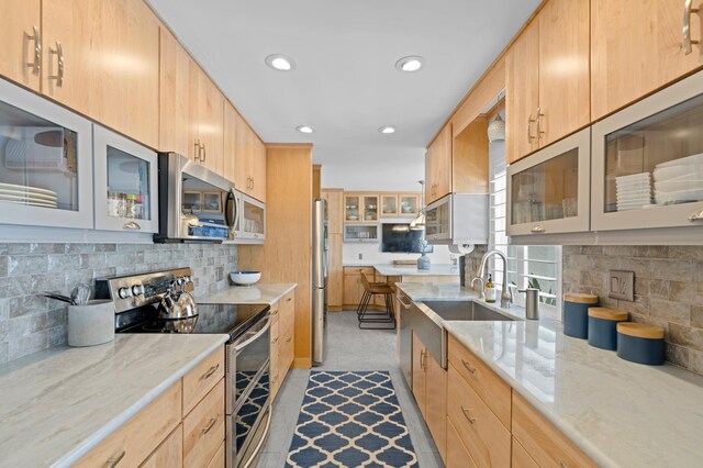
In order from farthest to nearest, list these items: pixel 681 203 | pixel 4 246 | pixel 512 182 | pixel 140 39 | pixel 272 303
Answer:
pixel 272 303 → pixel 512 182 → pixel 140 39 → pixel 4 246 → pixel 681 203

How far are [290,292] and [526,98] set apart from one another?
8.11 feet

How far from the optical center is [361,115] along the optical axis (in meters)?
2.73

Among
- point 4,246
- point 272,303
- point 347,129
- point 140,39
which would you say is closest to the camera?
point 4,246

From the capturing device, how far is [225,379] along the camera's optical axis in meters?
1.57

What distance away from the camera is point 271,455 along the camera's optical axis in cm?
206

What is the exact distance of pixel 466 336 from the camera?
1528 mm

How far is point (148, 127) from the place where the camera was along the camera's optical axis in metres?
1.46

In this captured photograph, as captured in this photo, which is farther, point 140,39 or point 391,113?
point 391,113

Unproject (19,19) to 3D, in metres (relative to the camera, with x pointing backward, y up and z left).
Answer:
(-0.87, 0.56, 0.86)

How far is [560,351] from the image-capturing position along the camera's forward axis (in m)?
1.32

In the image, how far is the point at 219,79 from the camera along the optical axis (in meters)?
2.16

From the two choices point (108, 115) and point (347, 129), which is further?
point (347, 129)

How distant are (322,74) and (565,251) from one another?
5.65ft

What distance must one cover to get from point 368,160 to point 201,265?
8.10ft

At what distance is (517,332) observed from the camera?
1.60m

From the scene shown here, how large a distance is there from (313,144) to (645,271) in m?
2.95

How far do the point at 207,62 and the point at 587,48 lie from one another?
1.87 m

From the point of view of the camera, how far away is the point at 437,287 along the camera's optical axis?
316cm

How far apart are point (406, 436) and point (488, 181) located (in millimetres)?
2028

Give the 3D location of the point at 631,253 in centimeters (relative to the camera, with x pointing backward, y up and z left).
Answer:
(-135, -8, -113)

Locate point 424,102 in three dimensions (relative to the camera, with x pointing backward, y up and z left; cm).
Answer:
(-247, 97, -54)
